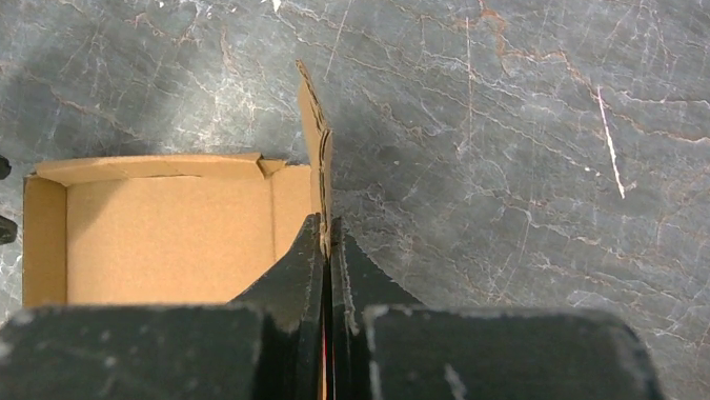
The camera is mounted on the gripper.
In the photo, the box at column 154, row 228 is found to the left of the gripper.
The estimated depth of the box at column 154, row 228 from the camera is 11 inches.
